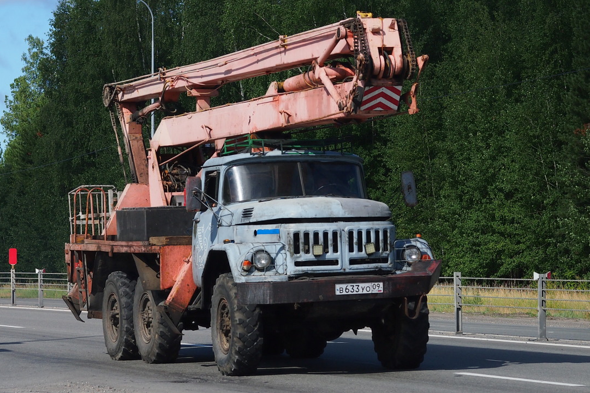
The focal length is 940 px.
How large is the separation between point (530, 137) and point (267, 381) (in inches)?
1247

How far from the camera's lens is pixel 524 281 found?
41.7 meters

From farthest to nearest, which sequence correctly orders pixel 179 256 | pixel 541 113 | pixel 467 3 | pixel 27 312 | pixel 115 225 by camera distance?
pixel 467 3 → pixel 541 113 → pixel 27 312 → pixel 115 225 → pixel 179 256

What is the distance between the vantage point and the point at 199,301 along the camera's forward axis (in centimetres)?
1281

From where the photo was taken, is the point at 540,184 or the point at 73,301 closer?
the point at 73,301

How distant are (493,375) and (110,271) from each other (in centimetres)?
700

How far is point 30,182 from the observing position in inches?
3017

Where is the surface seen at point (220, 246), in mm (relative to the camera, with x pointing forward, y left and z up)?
(11701, 920, -619)

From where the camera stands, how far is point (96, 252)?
628 inches

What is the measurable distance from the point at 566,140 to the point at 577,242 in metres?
4.30

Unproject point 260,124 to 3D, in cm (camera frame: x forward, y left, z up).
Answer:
(1406, 52, 107)

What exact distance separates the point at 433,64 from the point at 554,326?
2984cm

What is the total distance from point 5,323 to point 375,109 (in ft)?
49.8

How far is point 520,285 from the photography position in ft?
133

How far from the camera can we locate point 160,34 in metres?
57.0

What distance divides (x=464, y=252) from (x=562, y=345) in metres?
27.1

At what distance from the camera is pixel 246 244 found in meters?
11.2

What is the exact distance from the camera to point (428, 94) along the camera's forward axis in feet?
155

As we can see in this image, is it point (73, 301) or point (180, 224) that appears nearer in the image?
point (180, 224)

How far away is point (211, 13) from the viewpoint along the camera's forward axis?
52.6 metres

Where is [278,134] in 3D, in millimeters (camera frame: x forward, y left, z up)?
(14141, 253, 927)

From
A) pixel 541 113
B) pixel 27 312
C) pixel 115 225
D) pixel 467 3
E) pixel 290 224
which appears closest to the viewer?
pixel 290 224

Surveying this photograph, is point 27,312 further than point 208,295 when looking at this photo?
Yes
